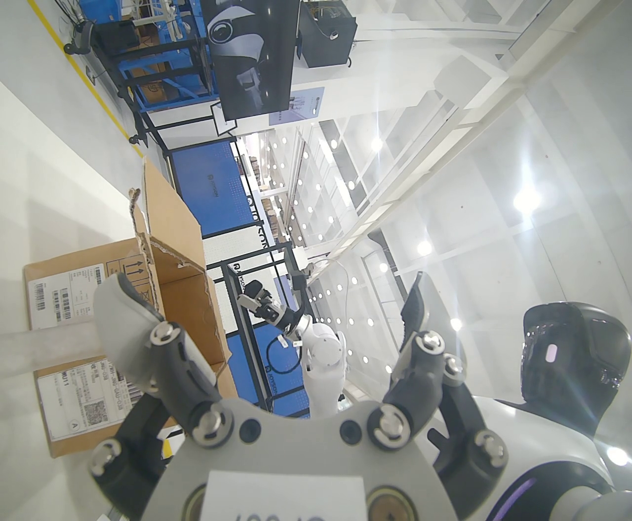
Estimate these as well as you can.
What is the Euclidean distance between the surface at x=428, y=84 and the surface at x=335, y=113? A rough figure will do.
175cm.
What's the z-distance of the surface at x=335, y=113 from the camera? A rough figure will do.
392cm.
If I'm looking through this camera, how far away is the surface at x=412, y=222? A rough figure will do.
577cm.
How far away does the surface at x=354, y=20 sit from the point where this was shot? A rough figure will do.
279cm.
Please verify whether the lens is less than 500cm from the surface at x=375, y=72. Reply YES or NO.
YES.
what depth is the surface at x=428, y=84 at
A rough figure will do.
394cm.
